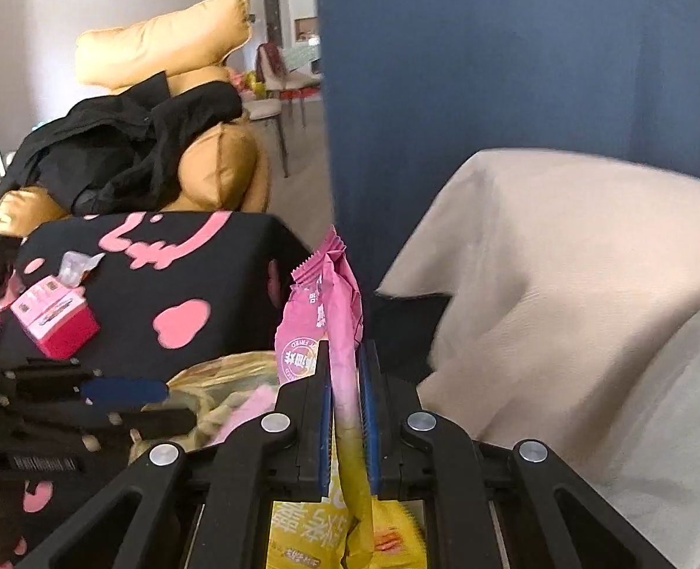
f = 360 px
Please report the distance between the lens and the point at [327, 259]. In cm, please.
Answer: About 14.1 centimetres.
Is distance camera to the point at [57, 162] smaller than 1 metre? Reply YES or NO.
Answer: YES.
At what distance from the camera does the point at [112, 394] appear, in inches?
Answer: About 7.2 inches.
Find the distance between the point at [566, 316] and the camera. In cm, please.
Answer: About 15.0 centimetres.
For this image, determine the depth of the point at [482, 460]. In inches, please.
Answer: About 2.9 inches.
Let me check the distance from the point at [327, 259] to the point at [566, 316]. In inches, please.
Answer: About 4.5 inches.
